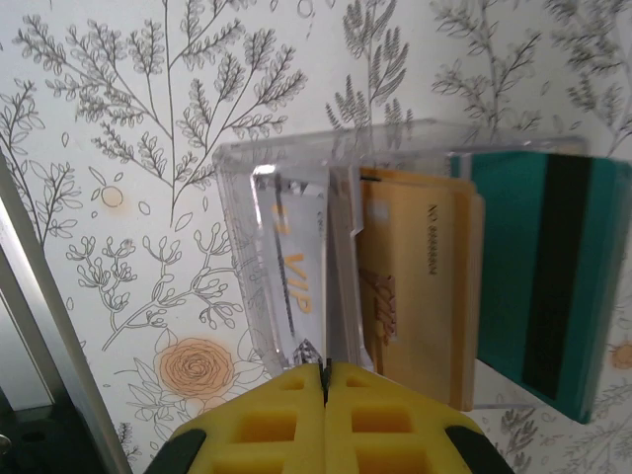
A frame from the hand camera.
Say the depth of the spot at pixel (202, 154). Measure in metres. 0.161m.
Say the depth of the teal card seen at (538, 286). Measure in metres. 0.126m.
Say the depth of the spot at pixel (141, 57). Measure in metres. 0.146m.
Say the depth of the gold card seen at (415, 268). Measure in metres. 0.132m.
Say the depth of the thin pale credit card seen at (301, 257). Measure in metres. 0.136m.
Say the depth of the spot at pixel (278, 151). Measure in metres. 0.150m.
